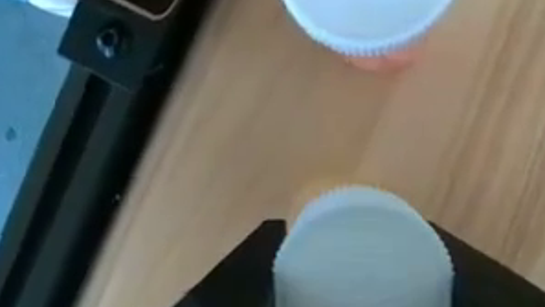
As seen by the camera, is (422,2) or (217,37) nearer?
(422,2)

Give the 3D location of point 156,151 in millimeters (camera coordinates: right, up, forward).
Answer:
(-30, 1, 154)

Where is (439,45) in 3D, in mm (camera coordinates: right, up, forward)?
(39, 26, 138)

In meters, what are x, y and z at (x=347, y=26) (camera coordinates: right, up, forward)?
(0.010, 0.017, 0.079)

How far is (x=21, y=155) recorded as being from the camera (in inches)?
30.99

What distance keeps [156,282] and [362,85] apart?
73 millimetres

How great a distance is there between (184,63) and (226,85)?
0.040 feet

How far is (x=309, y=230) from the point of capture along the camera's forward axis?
0.084 metres

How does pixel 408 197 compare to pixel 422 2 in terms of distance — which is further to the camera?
pixel 408 197

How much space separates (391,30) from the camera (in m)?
0.077

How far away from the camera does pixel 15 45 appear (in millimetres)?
783

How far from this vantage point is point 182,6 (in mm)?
143

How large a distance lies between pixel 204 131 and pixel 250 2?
0.034 meters

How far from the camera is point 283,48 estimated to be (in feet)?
0.479

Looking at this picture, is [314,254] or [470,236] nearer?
[314,254]

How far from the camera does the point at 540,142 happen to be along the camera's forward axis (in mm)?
134

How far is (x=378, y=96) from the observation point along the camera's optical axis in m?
0.141

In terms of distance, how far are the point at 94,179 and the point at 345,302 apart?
8.5 centimetres

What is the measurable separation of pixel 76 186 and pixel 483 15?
107 mm

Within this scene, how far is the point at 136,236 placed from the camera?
15.7 cm
